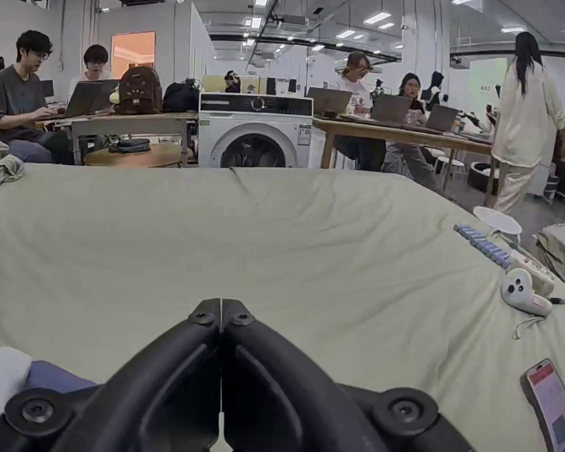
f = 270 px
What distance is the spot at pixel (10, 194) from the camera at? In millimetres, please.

That's 475 millimetres.

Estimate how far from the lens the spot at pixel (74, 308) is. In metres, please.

0.262 metres, roughly.

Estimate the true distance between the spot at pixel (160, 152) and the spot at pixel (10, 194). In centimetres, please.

Close to 125.8 centimetres.

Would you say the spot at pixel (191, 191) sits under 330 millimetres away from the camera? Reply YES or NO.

NO

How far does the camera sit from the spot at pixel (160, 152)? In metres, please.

Estimated at 1.650 metres.

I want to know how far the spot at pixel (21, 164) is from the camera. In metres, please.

The depth is 0.593 metres.

